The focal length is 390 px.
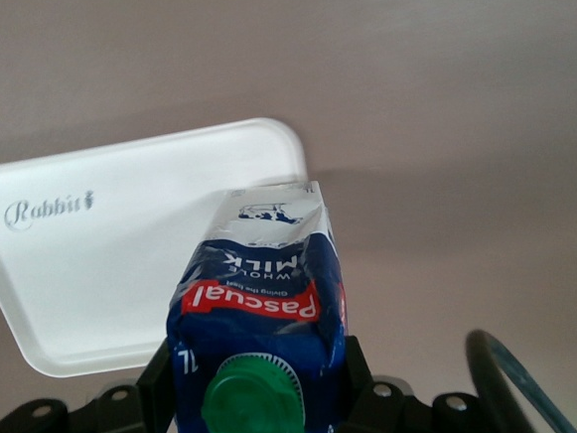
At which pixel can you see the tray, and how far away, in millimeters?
[116, 259], 356 millimeters

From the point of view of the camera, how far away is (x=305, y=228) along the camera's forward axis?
0.204 metres

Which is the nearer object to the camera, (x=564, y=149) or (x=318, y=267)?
(x=318, y=267)

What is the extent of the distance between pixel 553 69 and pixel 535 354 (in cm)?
28.2

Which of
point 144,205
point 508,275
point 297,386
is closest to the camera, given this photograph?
point 297,386

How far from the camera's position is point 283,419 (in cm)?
11.8

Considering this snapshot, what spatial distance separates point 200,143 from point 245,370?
240 millimetres

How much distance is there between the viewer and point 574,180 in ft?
1.119

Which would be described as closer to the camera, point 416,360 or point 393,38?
point 393,38

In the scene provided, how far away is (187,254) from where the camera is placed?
1.165 ft

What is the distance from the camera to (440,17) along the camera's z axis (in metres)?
0.298

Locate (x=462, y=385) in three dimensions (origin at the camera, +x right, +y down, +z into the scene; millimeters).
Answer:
(186, 182, 413)

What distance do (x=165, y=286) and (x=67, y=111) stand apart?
0.175m

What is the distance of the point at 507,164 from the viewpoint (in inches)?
13.24

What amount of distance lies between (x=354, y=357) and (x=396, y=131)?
23.6 centimetres

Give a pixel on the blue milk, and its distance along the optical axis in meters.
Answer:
(259,289), 0.148 meters

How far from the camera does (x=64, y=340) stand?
1.261 ft

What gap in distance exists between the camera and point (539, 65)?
1.017ft

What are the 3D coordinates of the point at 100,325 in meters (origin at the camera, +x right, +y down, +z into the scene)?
(-0.186, 0.108, 0.379)
